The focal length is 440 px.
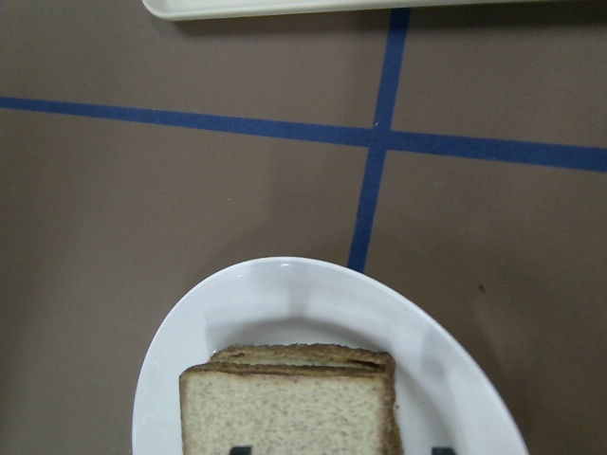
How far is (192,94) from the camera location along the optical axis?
297mm

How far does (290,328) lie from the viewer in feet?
0.786

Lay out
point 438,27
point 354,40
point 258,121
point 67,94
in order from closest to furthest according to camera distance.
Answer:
point 438,27 < point 354,40 < point 258,121 < point 67,94

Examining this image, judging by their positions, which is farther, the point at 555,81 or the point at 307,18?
the point at 307,18

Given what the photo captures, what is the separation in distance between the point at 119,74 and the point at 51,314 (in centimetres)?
20.5

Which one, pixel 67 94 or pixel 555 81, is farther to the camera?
pixel 67 94

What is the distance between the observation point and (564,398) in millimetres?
191

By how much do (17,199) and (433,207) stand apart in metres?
0.366

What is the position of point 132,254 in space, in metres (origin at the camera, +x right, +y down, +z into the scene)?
(-0.126, 0.021, 0.322)

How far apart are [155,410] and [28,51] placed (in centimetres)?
33.2

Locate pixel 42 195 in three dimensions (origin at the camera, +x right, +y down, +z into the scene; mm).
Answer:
(-225, -26, 375)

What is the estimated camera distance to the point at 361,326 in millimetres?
214

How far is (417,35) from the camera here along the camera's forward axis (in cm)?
22.6

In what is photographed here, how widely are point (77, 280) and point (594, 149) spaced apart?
13.99 inches

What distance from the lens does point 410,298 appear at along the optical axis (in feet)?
0.737

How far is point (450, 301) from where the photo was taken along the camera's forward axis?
21.5 centimetres

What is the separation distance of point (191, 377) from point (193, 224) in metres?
0.107

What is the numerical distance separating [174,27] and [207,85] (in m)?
0.054

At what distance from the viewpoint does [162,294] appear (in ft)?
1.006

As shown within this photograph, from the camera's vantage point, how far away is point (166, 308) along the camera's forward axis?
0.999 feet

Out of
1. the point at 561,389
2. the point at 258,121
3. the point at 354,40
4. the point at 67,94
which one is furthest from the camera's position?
the point at 67,94

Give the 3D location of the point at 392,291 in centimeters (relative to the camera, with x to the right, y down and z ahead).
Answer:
(3.9, 2.9, 19.5)

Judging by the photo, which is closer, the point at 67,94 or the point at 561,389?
the point at 561,389
